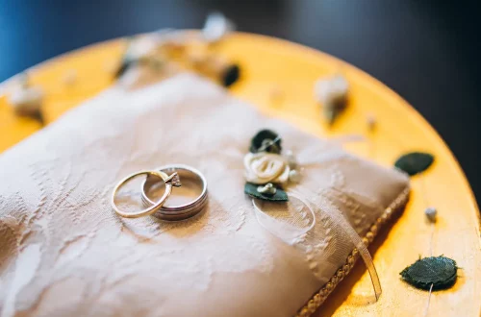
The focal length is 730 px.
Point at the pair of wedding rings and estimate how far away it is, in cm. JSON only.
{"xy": [168, 182], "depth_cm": 23.5}
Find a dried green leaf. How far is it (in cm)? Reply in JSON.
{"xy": [431, 273], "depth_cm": 24.2}
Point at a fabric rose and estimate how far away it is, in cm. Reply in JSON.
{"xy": [265, 168], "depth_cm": 24.9}
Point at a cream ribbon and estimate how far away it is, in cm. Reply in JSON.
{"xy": [299, 233], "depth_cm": 23.4}
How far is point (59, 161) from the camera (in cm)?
24.8
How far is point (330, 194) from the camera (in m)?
0.25
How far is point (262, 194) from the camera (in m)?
0.24
